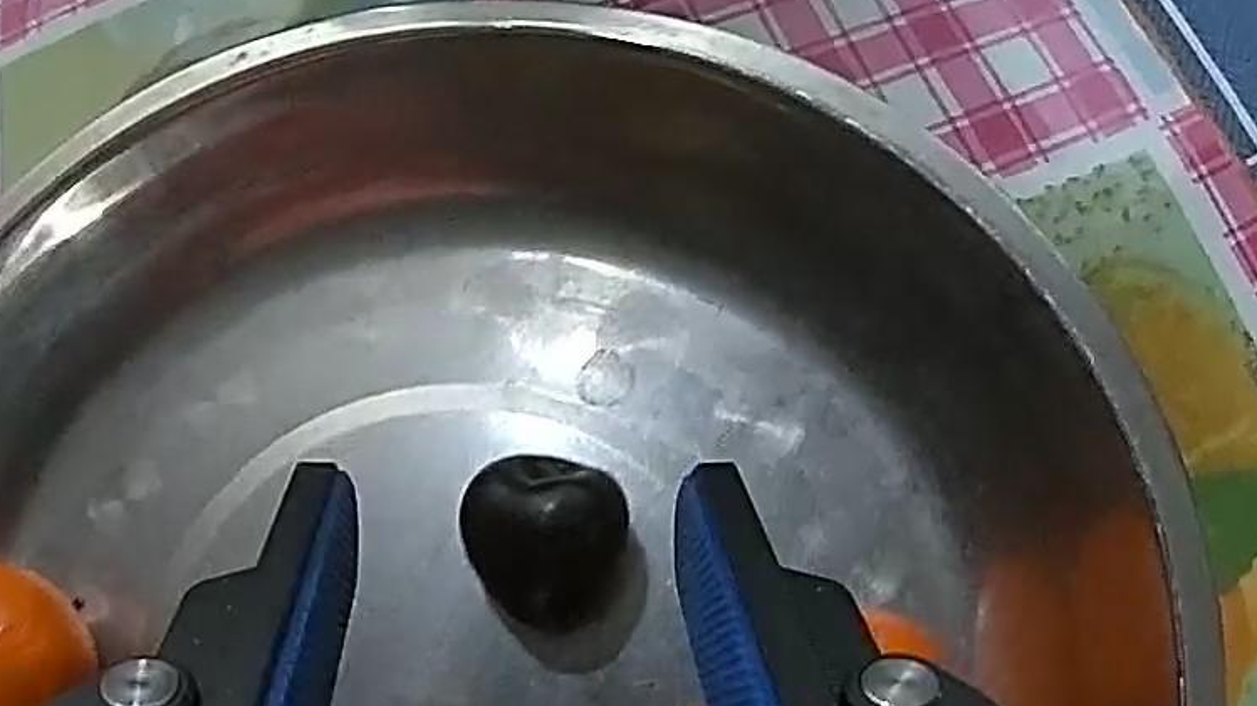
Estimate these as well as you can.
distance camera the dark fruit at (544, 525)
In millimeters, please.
144 millimeters
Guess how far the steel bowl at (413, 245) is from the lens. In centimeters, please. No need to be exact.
19 centimeters
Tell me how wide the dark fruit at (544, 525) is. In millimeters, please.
25 millimeters
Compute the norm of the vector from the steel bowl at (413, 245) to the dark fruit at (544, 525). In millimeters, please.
64 millimeters
